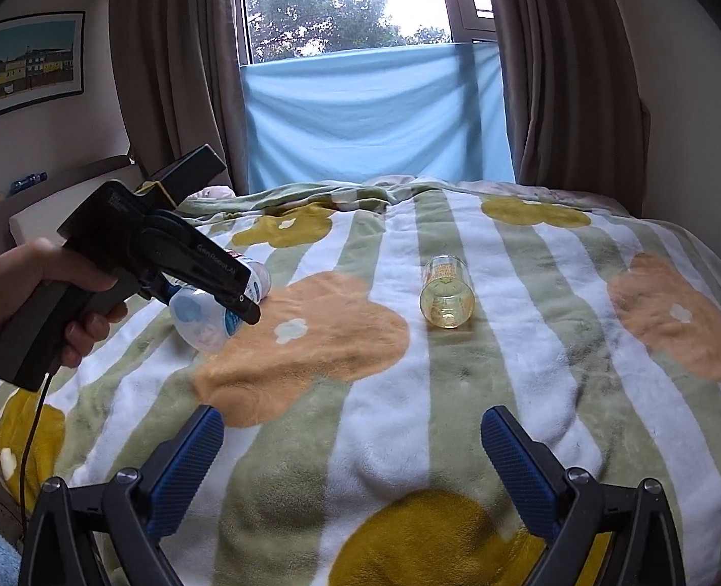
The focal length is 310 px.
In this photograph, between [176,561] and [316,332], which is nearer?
[176,561]

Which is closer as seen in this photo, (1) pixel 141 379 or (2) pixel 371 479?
(2) pixel 371 479

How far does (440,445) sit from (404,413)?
4.2 centimetres

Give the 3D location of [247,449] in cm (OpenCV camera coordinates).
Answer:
(-8.9, 12.2, 21.0)

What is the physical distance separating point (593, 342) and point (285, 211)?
735 mm

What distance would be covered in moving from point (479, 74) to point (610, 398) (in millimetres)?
1206

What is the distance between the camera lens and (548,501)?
5.9cm

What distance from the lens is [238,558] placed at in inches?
5.32

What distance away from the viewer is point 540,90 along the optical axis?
754 mm

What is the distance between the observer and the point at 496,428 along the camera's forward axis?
10.2 cm

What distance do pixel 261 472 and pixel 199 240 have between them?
0.163 meters

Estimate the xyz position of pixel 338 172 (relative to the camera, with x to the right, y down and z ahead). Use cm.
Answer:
(-8.3, -48.7, 118.7)

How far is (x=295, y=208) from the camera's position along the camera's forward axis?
77.8 cm

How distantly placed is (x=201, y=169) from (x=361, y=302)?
0.252 metres

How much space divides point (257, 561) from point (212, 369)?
8.46 inches

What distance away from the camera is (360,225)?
0.634m

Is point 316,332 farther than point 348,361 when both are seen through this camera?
Yes

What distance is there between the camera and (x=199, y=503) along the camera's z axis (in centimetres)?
16.4

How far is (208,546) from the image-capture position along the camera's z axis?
139 millimetres

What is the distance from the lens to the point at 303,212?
0.719m

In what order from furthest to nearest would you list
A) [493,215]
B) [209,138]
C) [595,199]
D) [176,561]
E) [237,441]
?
[209,138], [595,199], [493,215], [237,441], [176,561]

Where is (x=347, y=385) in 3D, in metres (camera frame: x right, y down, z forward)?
(-0.012, 0.081, 0.267)

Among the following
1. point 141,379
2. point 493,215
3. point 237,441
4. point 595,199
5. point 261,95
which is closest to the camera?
point 237,441
